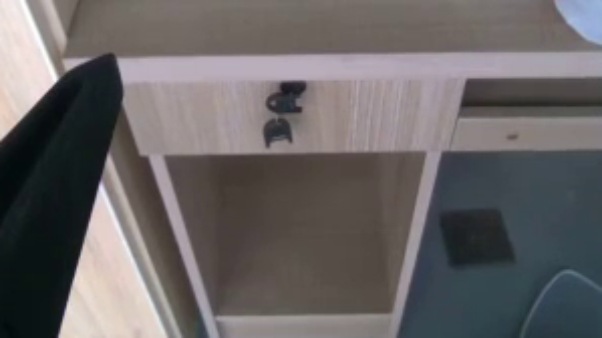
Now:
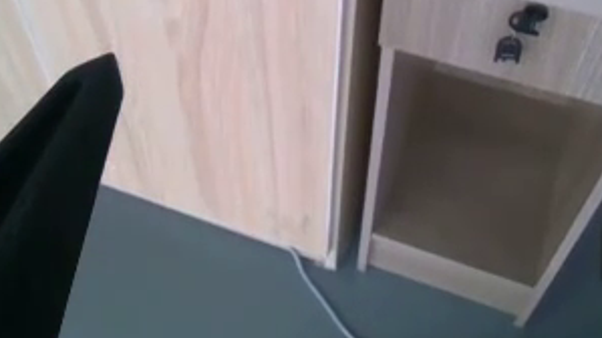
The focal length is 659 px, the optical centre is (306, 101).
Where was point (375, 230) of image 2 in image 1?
[217, 312]
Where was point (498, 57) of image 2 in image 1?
[269, 140]
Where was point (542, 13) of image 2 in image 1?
[298, 88]
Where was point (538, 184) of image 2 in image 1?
[366, 200]
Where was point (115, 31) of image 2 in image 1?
out of view
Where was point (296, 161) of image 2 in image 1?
[103, 283]
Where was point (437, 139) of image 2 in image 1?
[256, 186]
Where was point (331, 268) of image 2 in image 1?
out of view
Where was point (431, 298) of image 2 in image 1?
out of view
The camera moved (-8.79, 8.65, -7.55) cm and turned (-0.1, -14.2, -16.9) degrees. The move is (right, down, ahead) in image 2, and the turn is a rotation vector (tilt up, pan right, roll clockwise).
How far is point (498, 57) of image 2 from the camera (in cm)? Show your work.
In image 1: (269, 140)
Lens distortion: small
Corrected for the turn = (269, 140) rotated by (0.1, 14.2, 16.9) degrees = (422, 151)
Parallax in y = 151 - 57 = 94 px
Pixels from centre = 151 - 101 = 50 px
Depth = (focal length · move down - pixels from centre · move ahead) / parallax = (659 · 8.65 - 50 · (-7.55)) / 94 = (5700.35 - (-377.5)) / 94 = 6077.85 / 94 = 64.7 cm
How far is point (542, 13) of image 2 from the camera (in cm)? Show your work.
In image 1: (298, 88)
Lens distortion: small
Corrected for the turn = (298, 88) rotated by (0.1, 14.2, 16.9) degrees = (466, 109)
Parallax in y = 109 - 13 = 96 px
Pixels from centre = 109 - 101 = 8 px
Depth = (focal length · move down - pixels from centre · move ahead) / parallax = (659 · 8.65 - 8 · (-7.55)) / 96 = (5700.35 - (-60.4)) / 96 = 5760.75 / 96 = 60.0 cm
